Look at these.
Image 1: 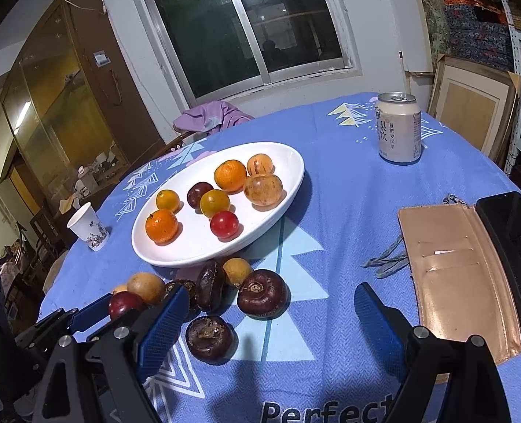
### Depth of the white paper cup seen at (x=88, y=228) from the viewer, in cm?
35.1 centimetres

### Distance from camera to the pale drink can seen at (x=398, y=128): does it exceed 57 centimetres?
Nope

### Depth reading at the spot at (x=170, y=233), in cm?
27.7 centimetres

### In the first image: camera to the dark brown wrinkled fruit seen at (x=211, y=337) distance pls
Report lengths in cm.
15.3 centimetres

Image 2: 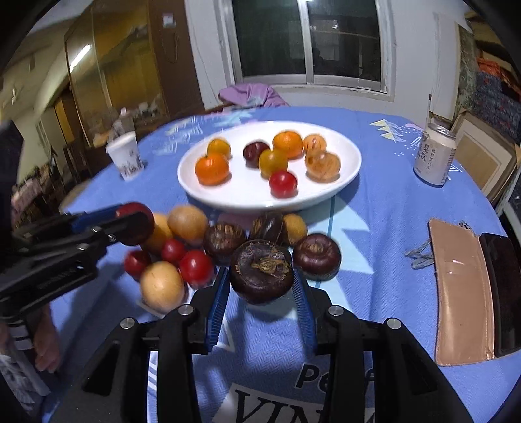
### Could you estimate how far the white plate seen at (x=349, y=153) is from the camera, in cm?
25.9 centimetres

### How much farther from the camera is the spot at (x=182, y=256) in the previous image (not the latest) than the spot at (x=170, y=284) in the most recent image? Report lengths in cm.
10.9 centimetres

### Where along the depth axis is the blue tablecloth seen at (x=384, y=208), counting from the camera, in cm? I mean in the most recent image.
20.9 centimetres

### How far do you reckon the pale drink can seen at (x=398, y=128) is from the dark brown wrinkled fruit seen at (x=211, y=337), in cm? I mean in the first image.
30.3 centimetres

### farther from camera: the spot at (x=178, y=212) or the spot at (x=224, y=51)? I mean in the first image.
The spot at (x=224, y=51)

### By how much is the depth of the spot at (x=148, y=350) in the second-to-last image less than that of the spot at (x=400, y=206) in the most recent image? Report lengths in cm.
14.4 centimetres

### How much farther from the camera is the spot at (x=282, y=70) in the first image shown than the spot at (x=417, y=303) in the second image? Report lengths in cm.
111.3 centimetres

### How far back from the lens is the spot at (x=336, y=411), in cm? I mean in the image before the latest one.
9.4 centimetres

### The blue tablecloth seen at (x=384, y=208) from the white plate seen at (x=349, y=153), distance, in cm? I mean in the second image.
9.9 centimetres

